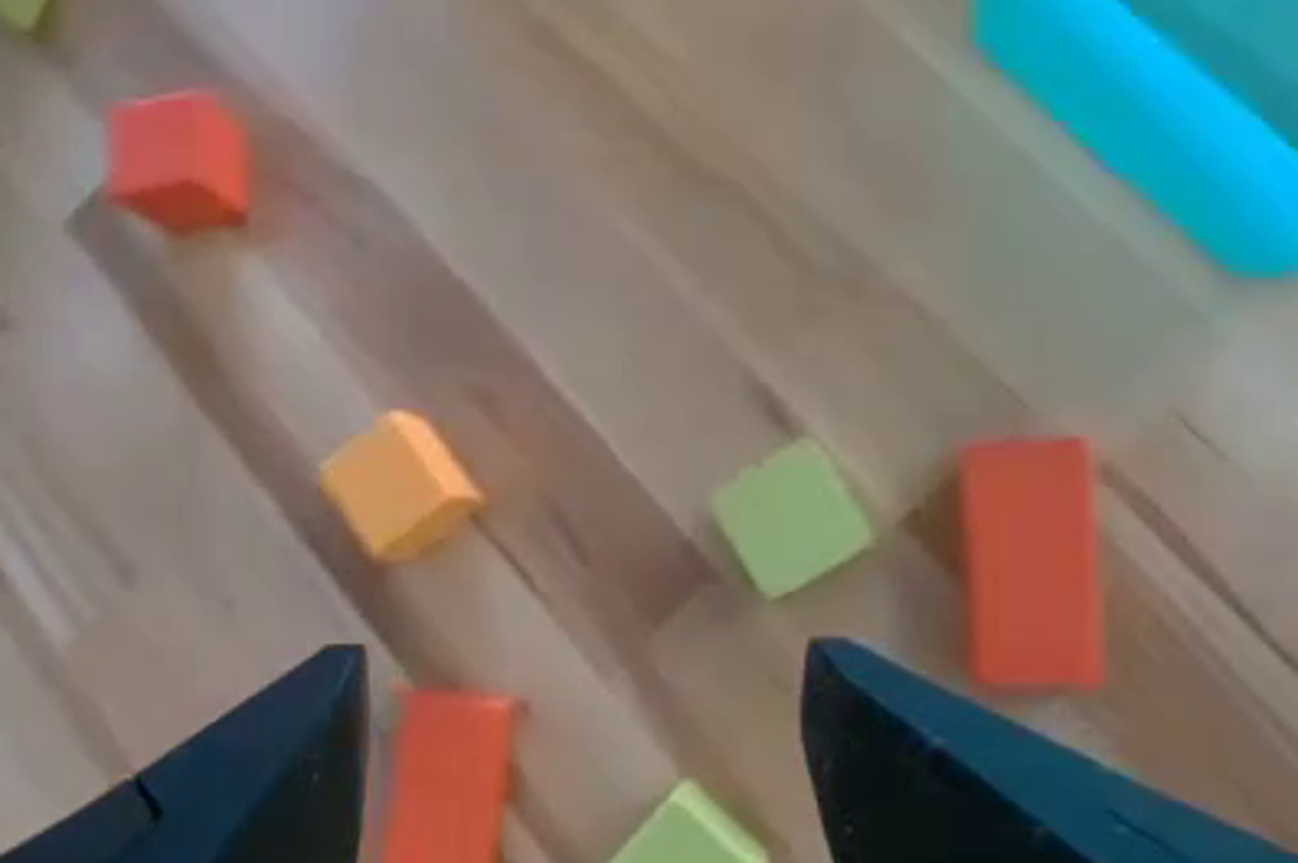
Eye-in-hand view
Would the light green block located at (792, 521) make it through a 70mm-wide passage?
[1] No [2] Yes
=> [2] Yes
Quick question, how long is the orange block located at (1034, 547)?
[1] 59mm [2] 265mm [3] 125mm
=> [1] 59mm
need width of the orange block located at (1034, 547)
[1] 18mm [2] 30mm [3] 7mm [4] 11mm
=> [2] 30mm
